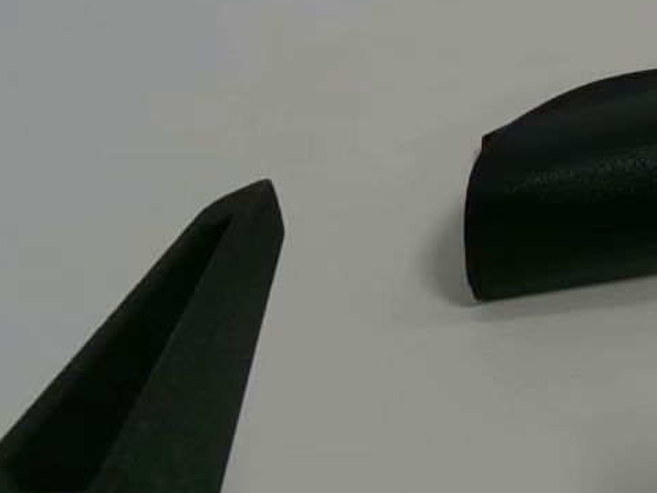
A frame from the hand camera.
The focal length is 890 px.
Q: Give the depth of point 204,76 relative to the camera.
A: About 37.4cm from the camera.
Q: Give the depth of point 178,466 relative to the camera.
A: About 9.1cm from the camera.
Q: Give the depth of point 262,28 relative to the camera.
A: About 39.6cm from the camera.
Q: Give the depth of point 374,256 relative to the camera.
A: About 26.9cm from the camera.
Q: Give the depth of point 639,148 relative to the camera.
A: About 21.7cm from the camera.
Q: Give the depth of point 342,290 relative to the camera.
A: About 26.1cm from the camera.
